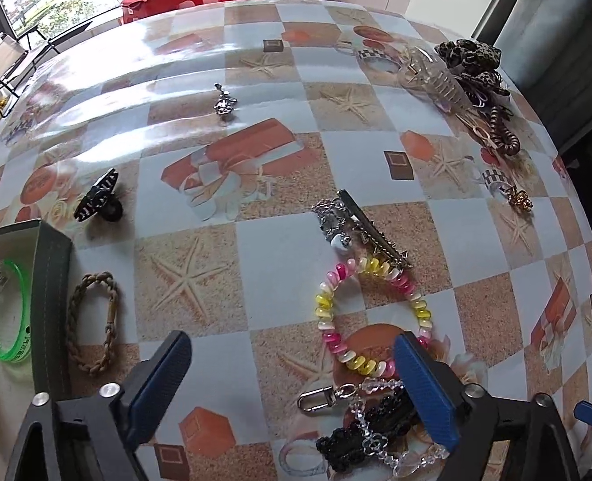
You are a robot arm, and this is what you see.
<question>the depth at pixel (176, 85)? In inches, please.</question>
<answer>7.9 in</answer>
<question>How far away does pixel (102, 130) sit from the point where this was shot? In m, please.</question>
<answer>0.180 m</answer>
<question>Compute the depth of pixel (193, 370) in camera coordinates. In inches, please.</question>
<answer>5.1 in</answer>
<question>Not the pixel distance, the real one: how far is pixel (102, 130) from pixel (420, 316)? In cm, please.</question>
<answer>28.2 cm</answer>
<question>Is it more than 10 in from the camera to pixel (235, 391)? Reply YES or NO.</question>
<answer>NO</answer>
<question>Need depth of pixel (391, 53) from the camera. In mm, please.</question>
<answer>248 mm</answer>
